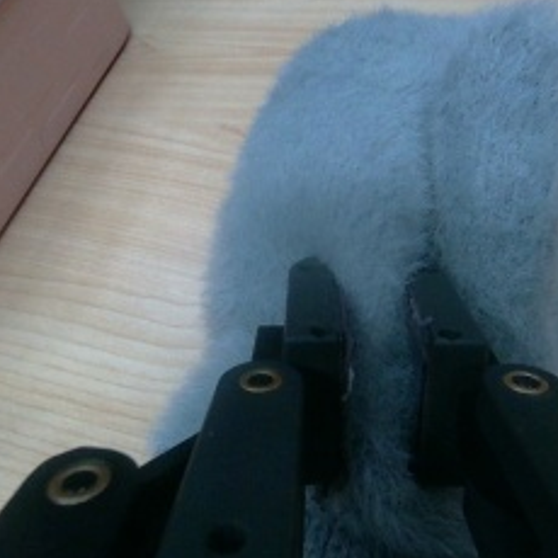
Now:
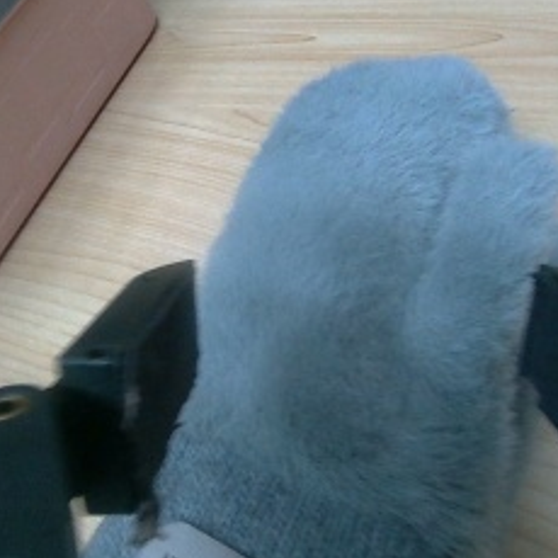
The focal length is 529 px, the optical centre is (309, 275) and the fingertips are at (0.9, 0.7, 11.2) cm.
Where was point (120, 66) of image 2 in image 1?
[93, 77]
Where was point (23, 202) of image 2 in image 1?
out of view
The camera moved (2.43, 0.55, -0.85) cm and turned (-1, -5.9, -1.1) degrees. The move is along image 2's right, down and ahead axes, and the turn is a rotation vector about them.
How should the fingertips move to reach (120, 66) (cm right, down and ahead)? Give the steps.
In image 1: (93, 77)
Lens distortion: small
Without the rotation = (93, 77) rotated by (1, 5.9, 1.1) degrees = (157, 70)
Shift in x = 157 - 120 = 37 px
Pixels from centre = 157 - 309 = -152 px
Depth = (focal length * move right - pixels from centre * move ahead) / shift = (529 * 2.43 - (-152) * (-0.85)) / 37 = (1285.47 - 129.2) / 37 = 1156.27 / 37 = 31.3 cm
Right of the camera = (x - centre x) * depth / focal length = (120 - 309) * 31.3 / 529 = -11.2 cm
Down from the camera = (y - centre y) * depth / focal length = (66 - 275) * 31.3 / 529 = -12.4 cm
Offset = (right, down, depth) - fingertips = (-11.2, -12.4, 31.3) - (0.9, 0.7, 11.2) = (-12.1, -13.1, 20.1) cm
Between the fingers? no
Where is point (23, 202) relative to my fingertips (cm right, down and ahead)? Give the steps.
In image 1: out of view, so can't triangulate
Depth by eye ~ 26.9 cm
Right of the camera ~ -14.7 cm
Down from the camera ~ -3.8 cm
Offset = (right, down, depth) - fingertips = (-14.7, -3.8, 26.9) - (0.9, 0.7, 11.2) = (-15.6, -4.5, 15.7) cm
Between the fingers? no
